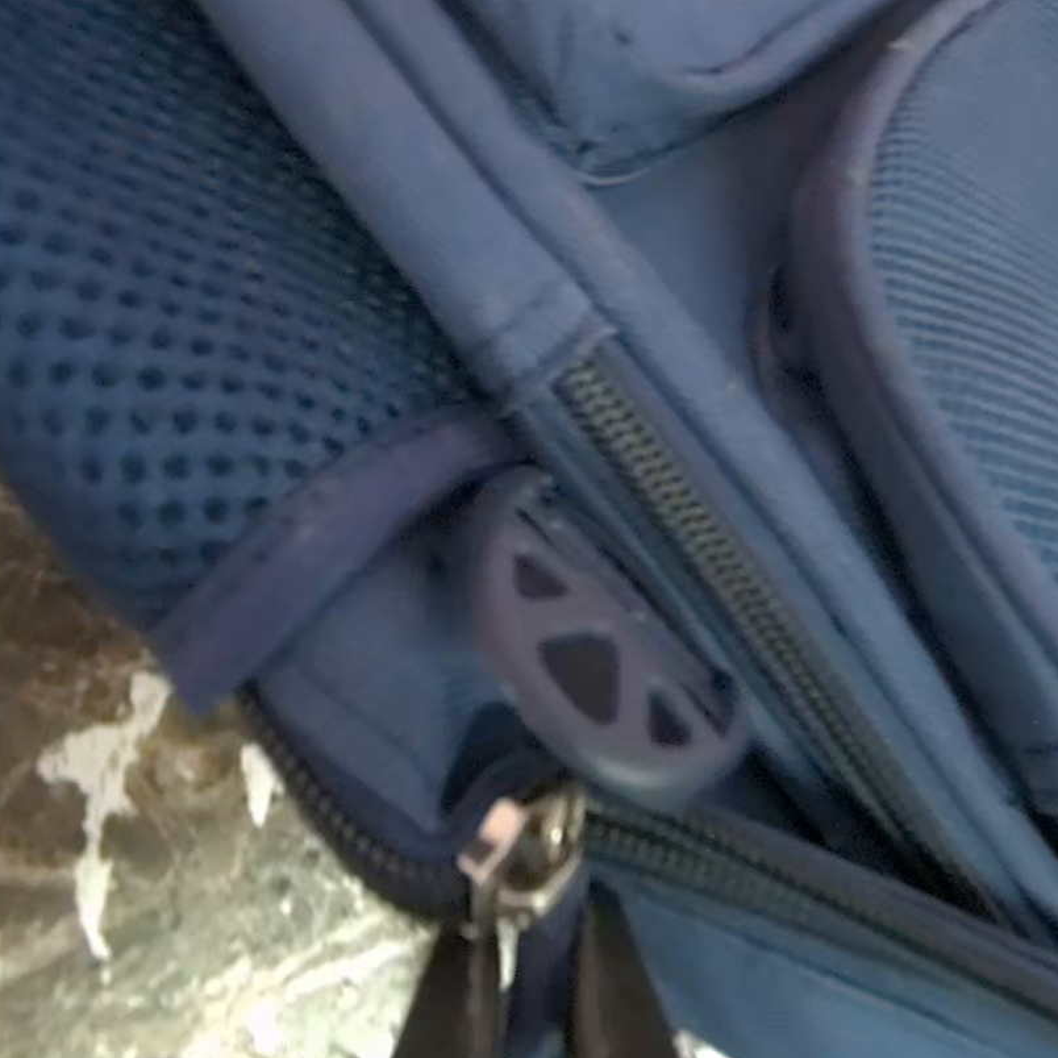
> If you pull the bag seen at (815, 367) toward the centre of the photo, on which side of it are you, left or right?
Left
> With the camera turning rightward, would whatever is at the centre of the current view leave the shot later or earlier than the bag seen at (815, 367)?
Earlier
